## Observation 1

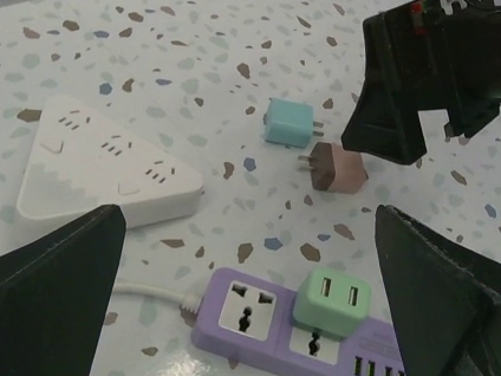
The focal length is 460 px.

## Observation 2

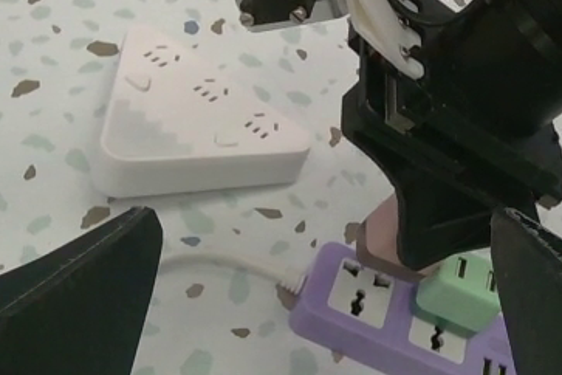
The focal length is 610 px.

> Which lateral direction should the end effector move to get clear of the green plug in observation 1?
left
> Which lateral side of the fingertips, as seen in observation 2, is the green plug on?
right
